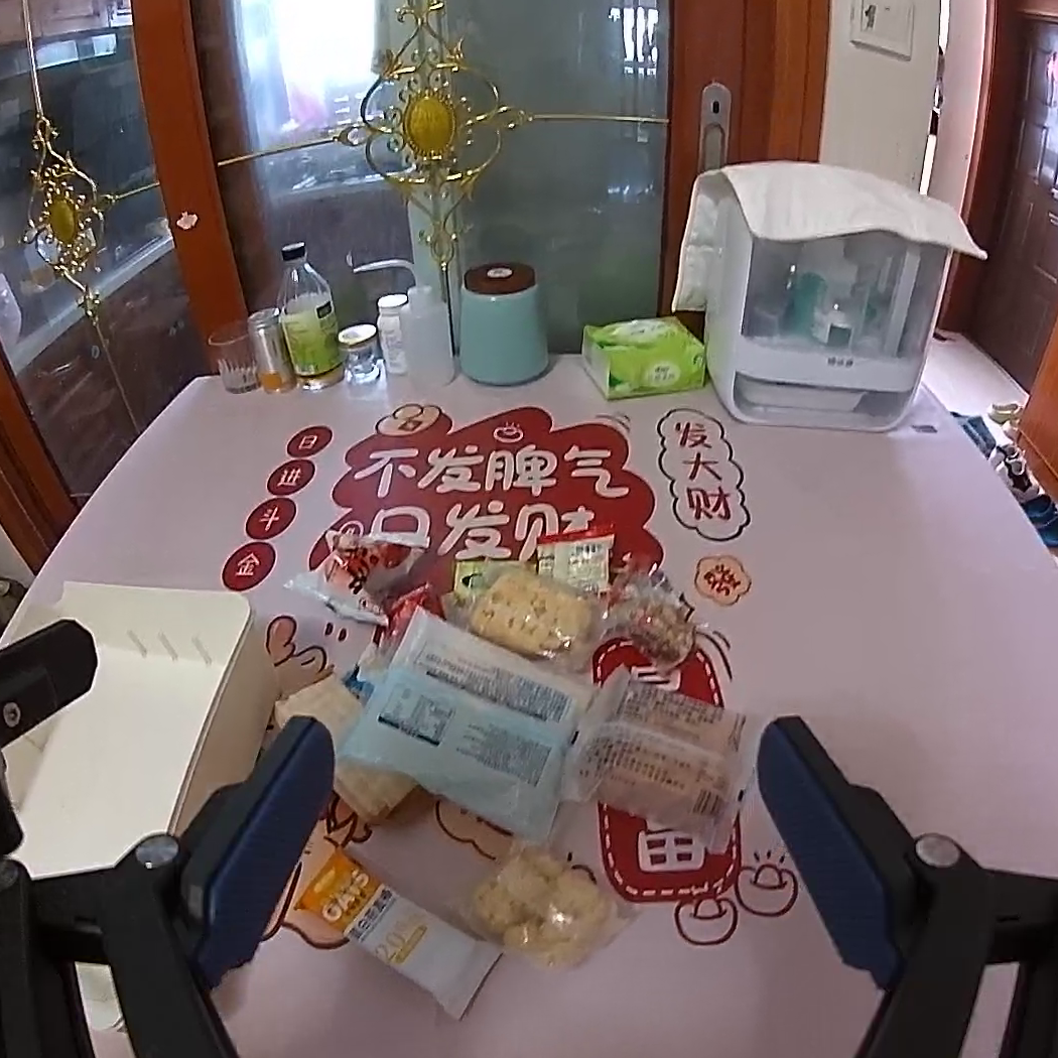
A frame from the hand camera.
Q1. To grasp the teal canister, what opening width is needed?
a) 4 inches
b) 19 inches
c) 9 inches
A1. a

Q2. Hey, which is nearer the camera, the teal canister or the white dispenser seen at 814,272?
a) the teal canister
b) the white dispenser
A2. b

